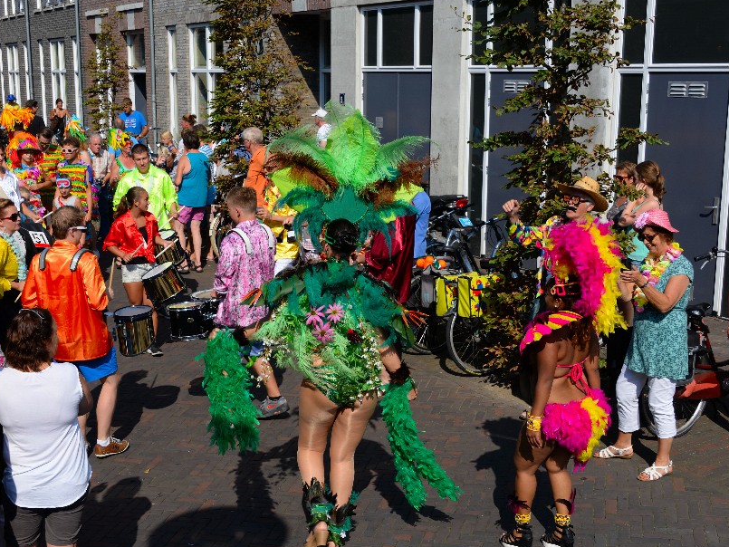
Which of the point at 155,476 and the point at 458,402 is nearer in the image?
the point at 155,476

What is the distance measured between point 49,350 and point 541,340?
250 cm

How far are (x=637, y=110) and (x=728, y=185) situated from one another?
149cm

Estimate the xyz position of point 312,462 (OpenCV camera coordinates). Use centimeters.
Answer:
(-30, 108, 520)

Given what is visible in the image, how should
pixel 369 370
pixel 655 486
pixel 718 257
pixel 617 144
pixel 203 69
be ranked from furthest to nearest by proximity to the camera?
1. pixel 203 69
2. pixel 718 257
3. pixel 617 144
4. pixel 655 486
5. pixel 369 370

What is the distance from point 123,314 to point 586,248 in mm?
3840

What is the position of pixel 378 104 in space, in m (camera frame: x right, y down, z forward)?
(0.25, -2.89, 15.66)

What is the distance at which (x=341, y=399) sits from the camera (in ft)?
16.5

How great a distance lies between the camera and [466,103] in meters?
13.7

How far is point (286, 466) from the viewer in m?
6.56

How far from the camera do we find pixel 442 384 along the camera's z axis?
8439 millimetres

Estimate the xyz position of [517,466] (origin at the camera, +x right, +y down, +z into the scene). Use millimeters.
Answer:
(872, 1103, 5217)

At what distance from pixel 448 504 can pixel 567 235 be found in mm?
2074

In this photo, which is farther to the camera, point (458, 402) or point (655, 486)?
point (458, 402)

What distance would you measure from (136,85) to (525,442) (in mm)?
24044

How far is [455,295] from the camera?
8.63 metres

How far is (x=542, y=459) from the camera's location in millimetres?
5132

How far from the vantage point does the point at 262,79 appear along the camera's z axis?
13538 millimetres

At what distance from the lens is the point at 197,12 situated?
71.8 ft

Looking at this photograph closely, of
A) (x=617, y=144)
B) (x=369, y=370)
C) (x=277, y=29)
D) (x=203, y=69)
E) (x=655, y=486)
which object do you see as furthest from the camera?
(x=203, y=69)

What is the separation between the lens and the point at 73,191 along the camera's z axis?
12537mm

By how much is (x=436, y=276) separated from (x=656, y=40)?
418cm
